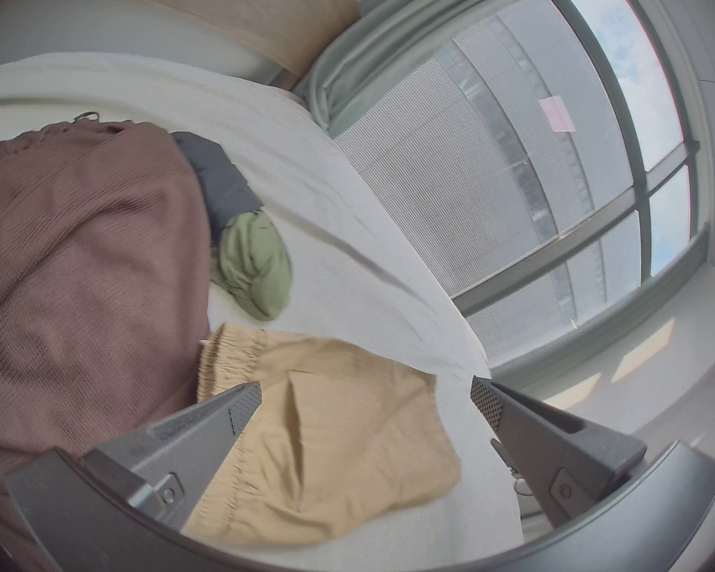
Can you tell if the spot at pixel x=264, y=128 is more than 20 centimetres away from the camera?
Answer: Yes.
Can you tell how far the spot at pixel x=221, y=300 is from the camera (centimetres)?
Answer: About 22.0 centimetres.
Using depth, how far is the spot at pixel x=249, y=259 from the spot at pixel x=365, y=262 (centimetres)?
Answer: About 34.0 centimetres.
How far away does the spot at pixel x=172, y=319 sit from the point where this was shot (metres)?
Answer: About 0.143 metres.
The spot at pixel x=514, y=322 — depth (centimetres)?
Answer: About 140.3 centimetres.
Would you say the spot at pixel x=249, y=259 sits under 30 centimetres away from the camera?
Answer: Yes.
